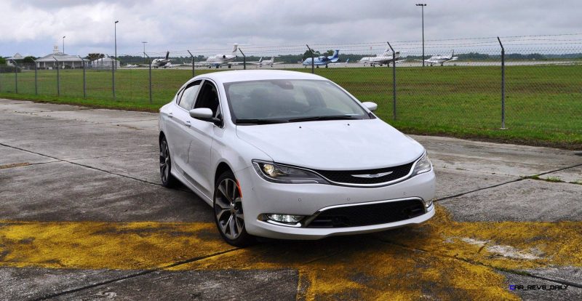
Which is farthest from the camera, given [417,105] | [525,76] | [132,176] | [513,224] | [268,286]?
[525,76]

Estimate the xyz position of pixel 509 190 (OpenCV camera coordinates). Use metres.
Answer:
(2.53, 0.47, 7.74)

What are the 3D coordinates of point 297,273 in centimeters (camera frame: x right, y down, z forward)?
(5, 92, 501)

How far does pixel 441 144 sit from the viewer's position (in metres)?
12.2

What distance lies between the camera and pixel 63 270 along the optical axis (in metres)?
5.17

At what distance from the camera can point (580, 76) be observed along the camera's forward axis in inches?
1560

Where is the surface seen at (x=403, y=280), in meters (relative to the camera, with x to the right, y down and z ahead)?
(0.81, 0.93, 4.79)

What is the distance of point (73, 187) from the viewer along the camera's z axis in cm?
836

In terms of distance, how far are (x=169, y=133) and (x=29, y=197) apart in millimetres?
1804

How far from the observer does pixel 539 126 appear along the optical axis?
14883 millimetres

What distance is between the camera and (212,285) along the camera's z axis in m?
4.76

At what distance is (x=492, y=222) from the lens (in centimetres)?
630

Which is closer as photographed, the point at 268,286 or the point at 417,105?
the point at 268,286

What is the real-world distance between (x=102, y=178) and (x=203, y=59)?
1595cm

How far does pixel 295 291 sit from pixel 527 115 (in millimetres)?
15513

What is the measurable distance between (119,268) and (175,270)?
45 centimetres

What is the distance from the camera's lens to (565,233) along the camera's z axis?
589 centimetres

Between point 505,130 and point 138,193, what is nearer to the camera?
point 138,193

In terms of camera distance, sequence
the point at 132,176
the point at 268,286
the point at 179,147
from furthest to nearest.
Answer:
1. the point at 132,176
2. the point at 179,147
3. the point at 268,286

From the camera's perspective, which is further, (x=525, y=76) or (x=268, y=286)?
(x=525, y=76)

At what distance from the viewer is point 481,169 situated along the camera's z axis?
9.27m

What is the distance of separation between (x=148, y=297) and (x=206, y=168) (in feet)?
6.30

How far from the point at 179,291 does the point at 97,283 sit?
0.66m
